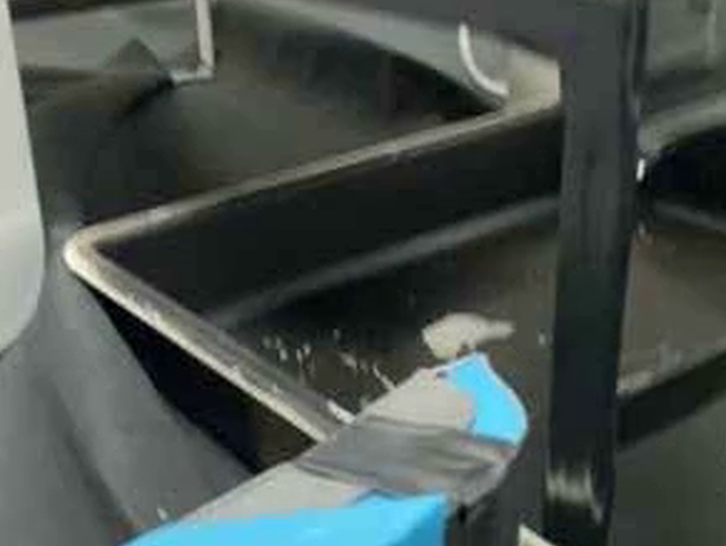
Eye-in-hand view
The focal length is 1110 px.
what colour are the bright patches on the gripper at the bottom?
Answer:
bright blue
Say the depth of the black tray @ column 360, row 295.
Answer:
40.6 cm
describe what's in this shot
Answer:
A close, blurry view of dark, tray-like compartments with a pale angled rim, a black upright post on the right, and a grey and blue gripper part reaching in from the bottom.
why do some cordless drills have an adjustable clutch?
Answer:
It limits the torque so screws aren't overdriven or stripped.
what is distance of the spot at pixel column 724, row 472 to the camera
Answer:
30.6 cm
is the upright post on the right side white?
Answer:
No, the upright post on the right is black.
